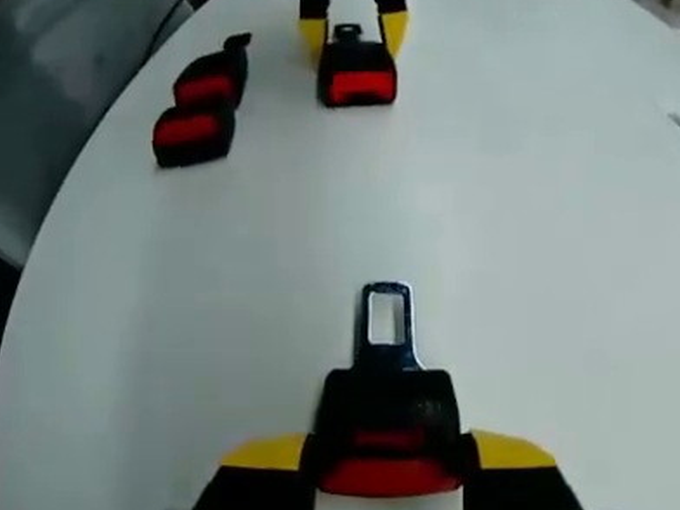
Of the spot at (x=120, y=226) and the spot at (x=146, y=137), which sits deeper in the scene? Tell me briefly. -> Farther: the spot at (x=146, y=137)
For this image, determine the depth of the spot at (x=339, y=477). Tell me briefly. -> Around 102mm.
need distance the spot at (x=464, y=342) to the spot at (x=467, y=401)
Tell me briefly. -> Straight line: 27mm.
